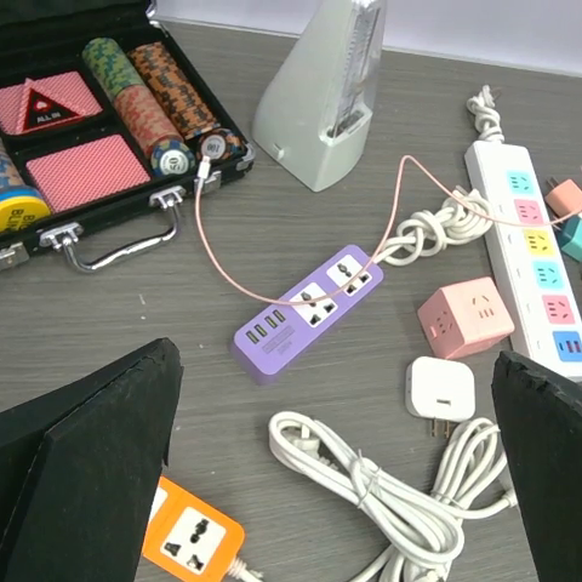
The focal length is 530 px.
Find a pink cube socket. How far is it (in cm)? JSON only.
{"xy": [462, 315], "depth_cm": 48.2}
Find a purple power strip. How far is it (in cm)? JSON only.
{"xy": [284, 330], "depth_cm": 45.6}
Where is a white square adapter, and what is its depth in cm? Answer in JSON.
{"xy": [441, 378], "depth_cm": 49.6}
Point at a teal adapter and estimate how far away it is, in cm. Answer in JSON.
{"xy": [576, 237], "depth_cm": 62.1}
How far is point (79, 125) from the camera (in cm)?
49.8
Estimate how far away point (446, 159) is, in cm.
65.4
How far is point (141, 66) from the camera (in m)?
0.537
